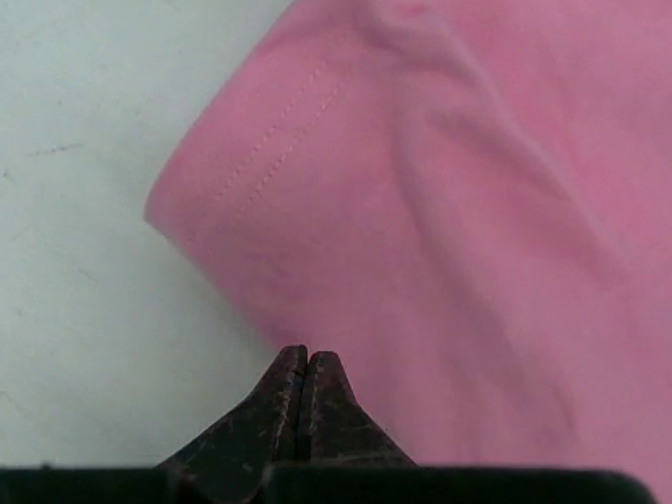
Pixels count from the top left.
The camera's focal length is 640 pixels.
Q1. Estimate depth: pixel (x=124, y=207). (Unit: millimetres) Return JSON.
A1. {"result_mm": 186}

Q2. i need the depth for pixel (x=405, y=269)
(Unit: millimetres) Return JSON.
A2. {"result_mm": 168}

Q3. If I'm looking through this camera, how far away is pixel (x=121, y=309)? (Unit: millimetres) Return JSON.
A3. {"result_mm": 183}

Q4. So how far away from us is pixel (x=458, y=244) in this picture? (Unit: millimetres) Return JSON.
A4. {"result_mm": 165}

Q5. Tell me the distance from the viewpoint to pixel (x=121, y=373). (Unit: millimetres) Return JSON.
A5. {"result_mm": 180}

